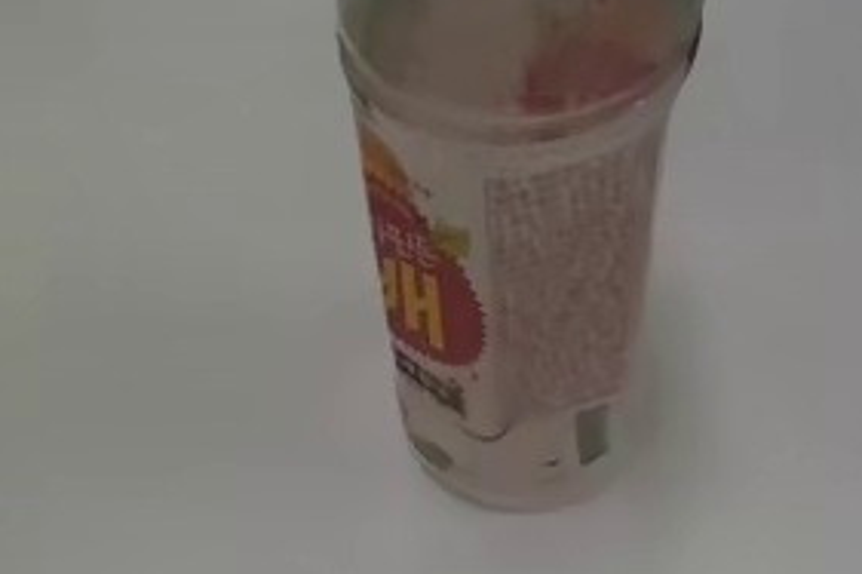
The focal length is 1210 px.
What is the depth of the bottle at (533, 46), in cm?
21.8
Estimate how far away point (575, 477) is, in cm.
31.7
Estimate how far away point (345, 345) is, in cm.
36.5
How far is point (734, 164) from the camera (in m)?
0.384
